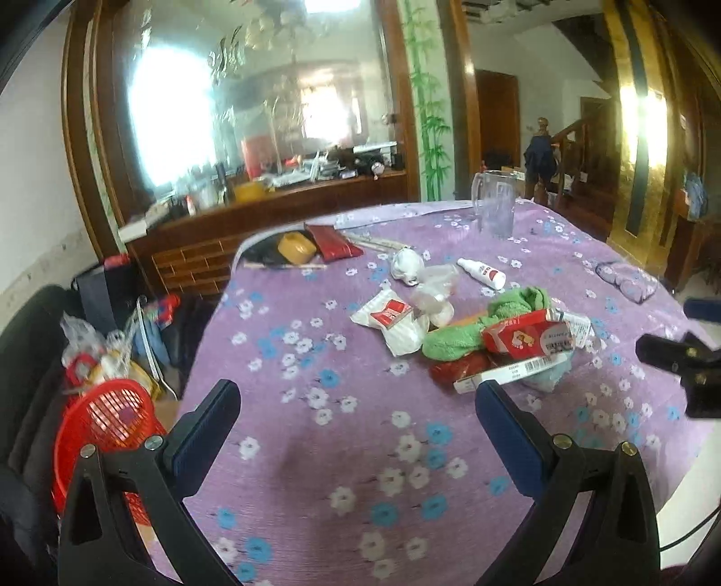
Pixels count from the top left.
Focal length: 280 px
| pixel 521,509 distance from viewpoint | 6.0 in |
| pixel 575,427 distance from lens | 7.8 in |
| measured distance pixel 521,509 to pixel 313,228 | 24.6 in |
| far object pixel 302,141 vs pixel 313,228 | pixel 302,141 |
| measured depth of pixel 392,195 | 35.8 in |
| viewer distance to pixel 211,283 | 39.6 in |
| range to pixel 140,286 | 38.0 in |
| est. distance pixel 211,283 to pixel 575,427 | 45.9 in |
